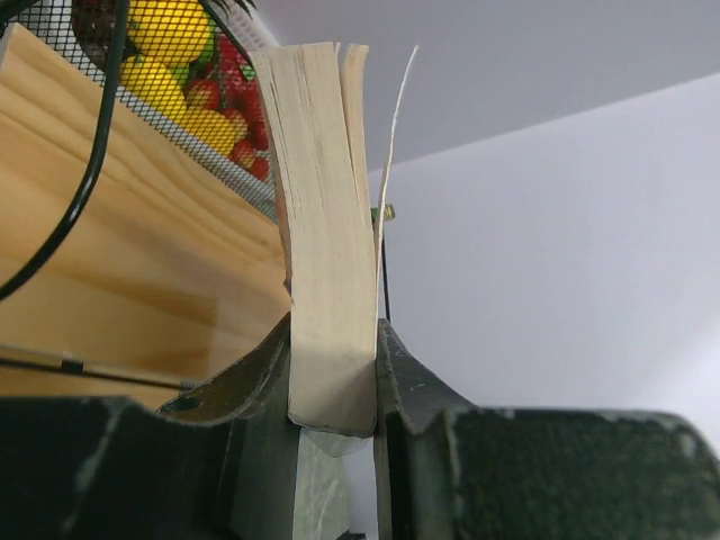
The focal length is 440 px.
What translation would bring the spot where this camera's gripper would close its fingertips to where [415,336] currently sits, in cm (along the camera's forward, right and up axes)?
(69.8, 11.6, -10.5)

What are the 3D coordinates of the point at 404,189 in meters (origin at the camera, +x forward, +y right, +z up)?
(0.920, 0.096, 0.174)

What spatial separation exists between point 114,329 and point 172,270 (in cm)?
5.6

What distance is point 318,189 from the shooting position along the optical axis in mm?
119

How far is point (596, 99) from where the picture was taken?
779 mm

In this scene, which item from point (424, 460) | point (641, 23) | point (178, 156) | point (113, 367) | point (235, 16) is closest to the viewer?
point (424, 460)

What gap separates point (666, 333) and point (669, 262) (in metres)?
0.117

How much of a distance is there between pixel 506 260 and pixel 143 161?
68.5 cm

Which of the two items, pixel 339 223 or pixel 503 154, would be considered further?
pixel 503 154

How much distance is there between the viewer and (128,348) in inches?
8.80

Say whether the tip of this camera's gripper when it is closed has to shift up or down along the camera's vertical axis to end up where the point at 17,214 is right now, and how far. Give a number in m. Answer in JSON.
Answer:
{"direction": "up", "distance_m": 0.043}

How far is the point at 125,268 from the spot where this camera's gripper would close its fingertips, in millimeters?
146

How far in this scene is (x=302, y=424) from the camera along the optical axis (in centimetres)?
11.2

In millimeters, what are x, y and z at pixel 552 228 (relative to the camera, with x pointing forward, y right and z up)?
(794, 352, 80)

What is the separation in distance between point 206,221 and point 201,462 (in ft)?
0.907

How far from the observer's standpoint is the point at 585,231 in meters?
0.773

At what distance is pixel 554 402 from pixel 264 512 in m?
0.763

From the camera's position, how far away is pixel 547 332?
0.763 meters

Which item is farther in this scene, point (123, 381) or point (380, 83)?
point (380, 83)

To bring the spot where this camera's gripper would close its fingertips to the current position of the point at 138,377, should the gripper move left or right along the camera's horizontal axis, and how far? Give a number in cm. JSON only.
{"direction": "left", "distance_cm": 10.8}

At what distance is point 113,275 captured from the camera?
0.224m

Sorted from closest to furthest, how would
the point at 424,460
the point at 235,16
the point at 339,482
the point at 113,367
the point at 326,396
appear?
the point at 424,460 → the point at 326,396 → the point at 113,367 → the point at 235,16 → the point at 339,482

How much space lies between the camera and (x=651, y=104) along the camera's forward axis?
773 mm

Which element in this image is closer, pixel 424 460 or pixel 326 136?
pixel 424 460

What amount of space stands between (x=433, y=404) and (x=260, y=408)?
0.099ft

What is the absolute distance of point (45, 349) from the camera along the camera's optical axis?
185mm

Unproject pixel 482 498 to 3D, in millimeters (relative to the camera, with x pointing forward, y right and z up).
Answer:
(32, 9, -17)
